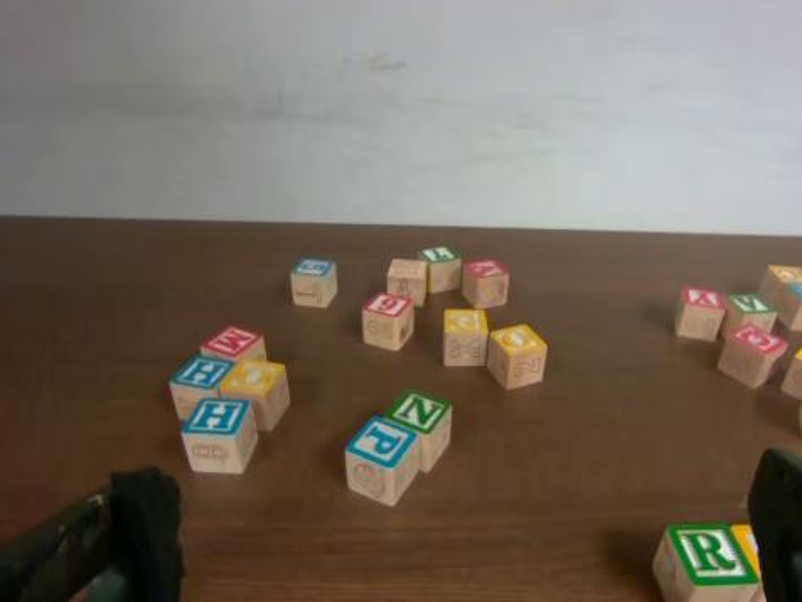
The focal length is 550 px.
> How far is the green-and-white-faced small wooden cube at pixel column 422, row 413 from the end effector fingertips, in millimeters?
I estimate 222 millimeters.
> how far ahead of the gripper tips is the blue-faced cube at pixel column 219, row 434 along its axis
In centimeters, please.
16.2 centimeters forward.
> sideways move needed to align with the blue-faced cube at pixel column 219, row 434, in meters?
0.122 meters to the left, roughly.
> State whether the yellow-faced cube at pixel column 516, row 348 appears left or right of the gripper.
Right, judging by the image.
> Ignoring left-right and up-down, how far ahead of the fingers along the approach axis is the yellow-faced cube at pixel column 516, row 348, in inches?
9.9 inches along the approach axis.
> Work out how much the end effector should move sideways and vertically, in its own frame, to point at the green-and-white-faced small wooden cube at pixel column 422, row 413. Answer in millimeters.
The gripper should go 14 millimeters to the left and 125 millimeters down.
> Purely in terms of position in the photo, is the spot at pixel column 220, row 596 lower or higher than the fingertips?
In the photo, the spot at pixel column 220, row 596 appears lower than the fingertips.
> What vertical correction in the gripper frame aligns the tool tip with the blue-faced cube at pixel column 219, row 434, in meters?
The up/down move of the end effector in its own frame that lines it up with the blue-faced cube at pixel column 219, row 434 is 0.123 meters down.
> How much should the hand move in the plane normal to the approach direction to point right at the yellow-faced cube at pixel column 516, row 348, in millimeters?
The alignment correction needed for the yellow-faced cube at pixel column 516, row 348 in the gripper's frame is 48 millimeters to the right and 124 millimeters down.
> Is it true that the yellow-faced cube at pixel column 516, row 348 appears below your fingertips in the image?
No.
